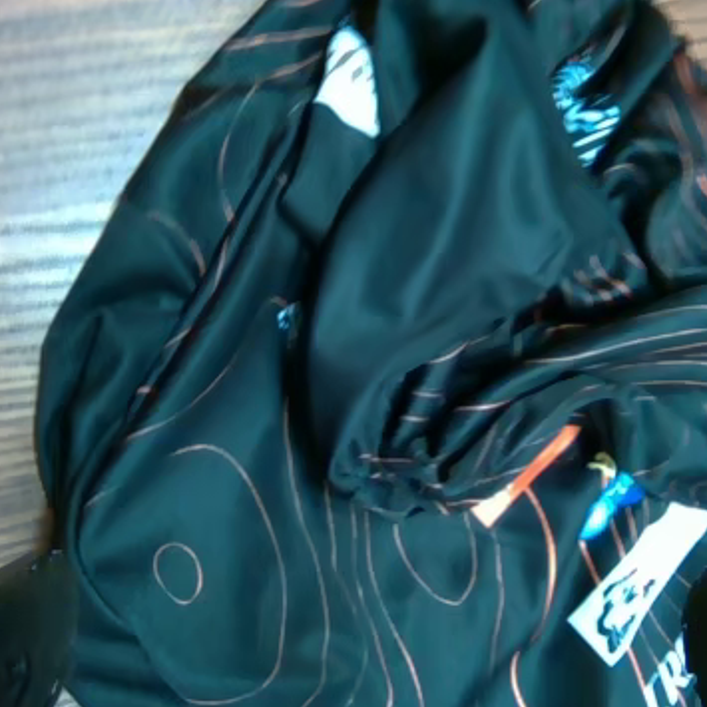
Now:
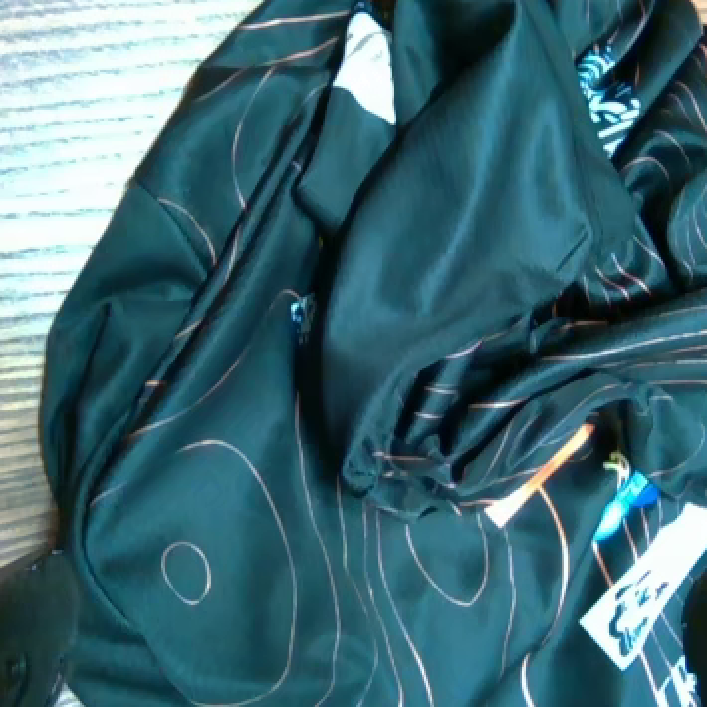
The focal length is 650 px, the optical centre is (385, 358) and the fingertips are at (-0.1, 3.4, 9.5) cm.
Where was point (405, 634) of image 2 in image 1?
[394, 632]
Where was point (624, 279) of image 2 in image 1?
[604, 283]
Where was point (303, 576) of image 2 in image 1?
[293, 576]
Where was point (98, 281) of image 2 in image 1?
[90, 293]
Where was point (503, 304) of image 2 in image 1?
[485, 309]
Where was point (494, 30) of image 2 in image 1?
[469, 46]
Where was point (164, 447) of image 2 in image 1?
[155, 451]
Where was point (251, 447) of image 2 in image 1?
[241, 450]
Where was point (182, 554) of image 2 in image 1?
[173, 555]
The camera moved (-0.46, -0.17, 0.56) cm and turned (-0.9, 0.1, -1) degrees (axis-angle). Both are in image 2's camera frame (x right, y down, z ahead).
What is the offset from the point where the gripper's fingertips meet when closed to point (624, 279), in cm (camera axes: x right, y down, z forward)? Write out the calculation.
Same point in image 1: (604, 283)
Lens distortion: small
With the camera's turn undone = (604, 283) rotated by (0.9, -0.1, 1) degrees = (605, 277)
Shift in x = 605 - 624 = -19 px
Pixels from centre = 605 - 385 = 220 px
Depth = (focal length * move right - pixels from centre * move ahead) / shift = (650 * (-0.46) - 220 * 0.56) / (-19) = (-299 - 123.2) / (-19) = -422.2 / (-19) = 22.2 cm
Right of the camera = (x - centre x) * depth / focal length = (624 - 385) * 22.2 / 650 = 8.2 cm
Down from the camera = (y - centre y) * depth / focal length = (279 - 358) * 22.2 / 650 = -2.7 cm
From the fingertips = (right, down, depth) - fingertips = (8.2, -2.7, 22.2) - (-0.1, 3.4, 9.5) = (8.3, -6.1, 12.7) cm
Between the fingers? no
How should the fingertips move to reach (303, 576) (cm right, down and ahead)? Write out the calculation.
Same point in image 1: (293, 576)
Lens distortion: small
With the camera's turn undone = (293, 576) rotated by (0.9, -0.1, 1) degrees = (289, 563)
Shift in x = 289 - 303 = -14 px
Pixels from centre = 289 - 385 = -96 px
Depth = (focal length * move right - pixels from centre * move ahead) / shift = (650 * (-0.46) - (-96) * 0.56) / (-14) = (-299 - (-53.76)) / (-14) = -245.24 / (-14) = 17.5 cm
Right of the camera = (x - centre x) * depth / focal length = (303 - 385) * 17.5 / 650 = -2.2 cm
Down from the camera = (y - centre y) * depth / focal length = (576 - 358) * 17.5 / 650 = 5.9 cm
From the fingertips = (right, down, depth) - fingertips = (-2.2, 5.9, 17.5) - (-0.1, 3.4, 9.5) = (-2.1, 2.5, 8.0) cm
Between the fingers? no
